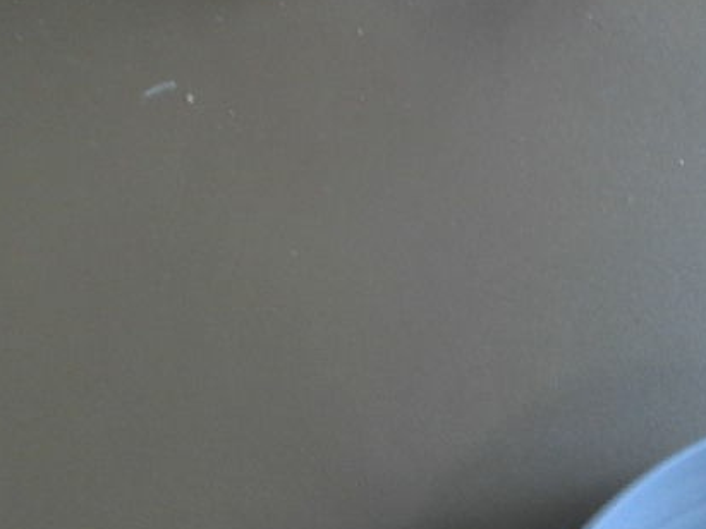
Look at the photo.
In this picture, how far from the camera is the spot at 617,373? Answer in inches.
approx. 9.3 inches

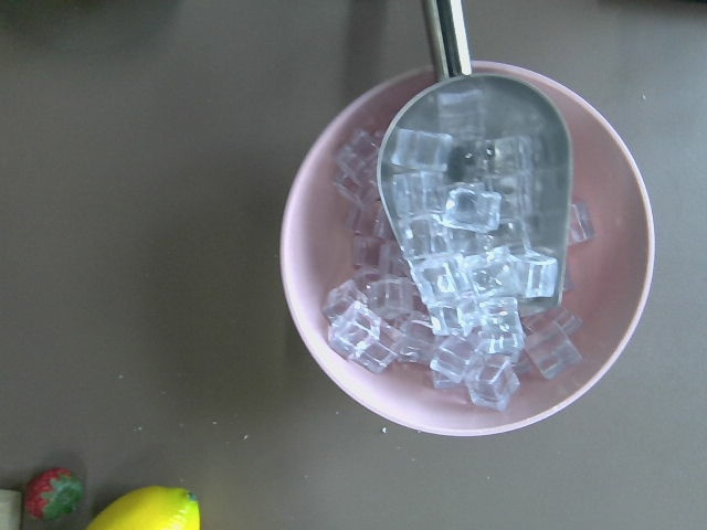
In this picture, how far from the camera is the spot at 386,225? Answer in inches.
approx. 12.9 inches

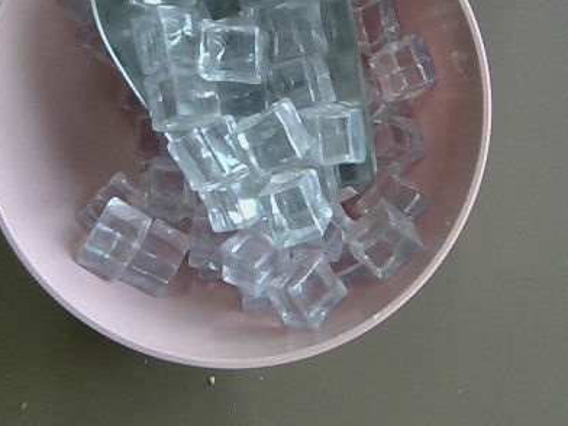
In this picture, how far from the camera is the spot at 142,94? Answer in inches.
approx. 10.6 inches

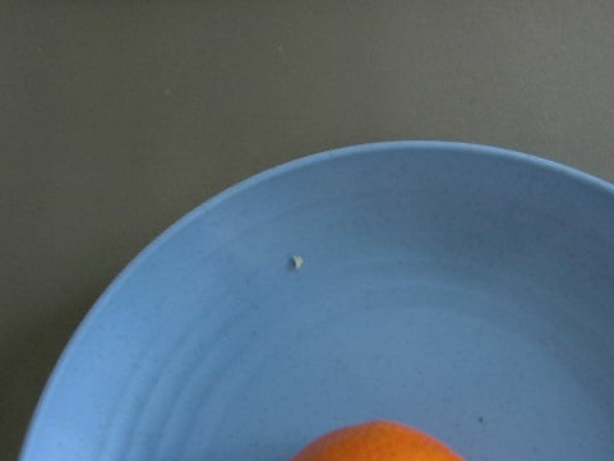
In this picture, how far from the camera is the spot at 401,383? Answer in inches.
approx. 7.4 inches

